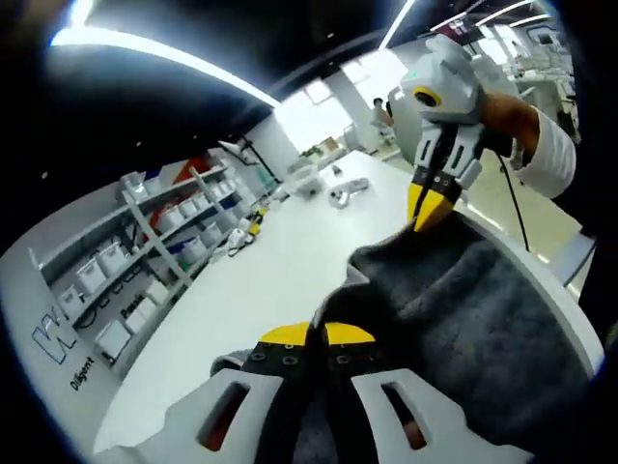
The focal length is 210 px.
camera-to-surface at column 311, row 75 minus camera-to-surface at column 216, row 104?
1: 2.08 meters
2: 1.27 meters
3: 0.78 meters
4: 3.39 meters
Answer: 2: 1.27 meters
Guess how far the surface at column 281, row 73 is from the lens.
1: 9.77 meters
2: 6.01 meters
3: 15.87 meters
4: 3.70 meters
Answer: 4: 3.70 meters
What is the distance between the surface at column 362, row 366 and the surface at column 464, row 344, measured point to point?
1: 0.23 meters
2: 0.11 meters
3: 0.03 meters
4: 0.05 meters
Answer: 2: 0.11 meters
